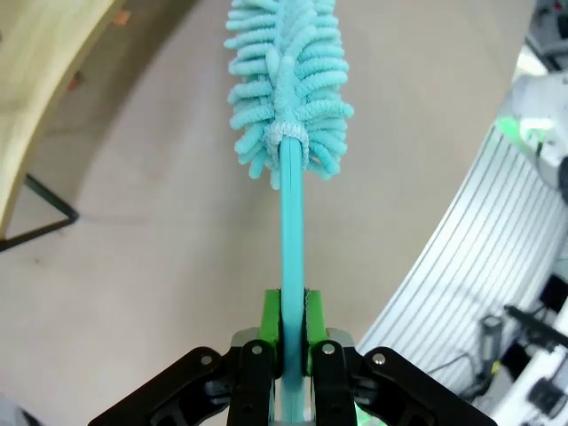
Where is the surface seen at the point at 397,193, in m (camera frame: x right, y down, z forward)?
(0.133, -0.032, 0.381)

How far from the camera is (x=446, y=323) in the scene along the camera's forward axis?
1.945 feet

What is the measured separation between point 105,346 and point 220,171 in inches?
11.05

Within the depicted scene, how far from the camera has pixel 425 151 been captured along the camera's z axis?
37.8 cm

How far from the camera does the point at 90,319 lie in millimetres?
350

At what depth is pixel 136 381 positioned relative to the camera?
37.2 cm

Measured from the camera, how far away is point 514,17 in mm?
366

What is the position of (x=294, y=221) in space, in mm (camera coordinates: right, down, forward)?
(2, 1, 133)

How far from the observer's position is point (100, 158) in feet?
1.07

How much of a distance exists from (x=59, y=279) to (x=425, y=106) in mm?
521

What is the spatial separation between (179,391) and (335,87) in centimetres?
13.9

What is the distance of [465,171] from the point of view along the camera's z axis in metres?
0.39

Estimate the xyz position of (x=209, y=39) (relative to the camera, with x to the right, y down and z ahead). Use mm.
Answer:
(-92, -205, 322)

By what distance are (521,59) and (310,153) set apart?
705mm

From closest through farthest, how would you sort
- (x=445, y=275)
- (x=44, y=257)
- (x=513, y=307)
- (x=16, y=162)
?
(x=16, y=162) < (x=44, y=257) < (x=513, y=307) < (x=445, y=275)

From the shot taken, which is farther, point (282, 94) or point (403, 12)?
point (403, 12)

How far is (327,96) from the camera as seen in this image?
14.0 cm

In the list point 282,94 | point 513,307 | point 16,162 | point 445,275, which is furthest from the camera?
point 445,275

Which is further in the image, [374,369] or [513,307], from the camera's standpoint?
[513,307]

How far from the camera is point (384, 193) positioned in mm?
379

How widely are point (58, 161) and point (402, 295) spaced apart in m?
0.59

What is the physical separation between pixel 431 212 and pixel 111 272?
410mm
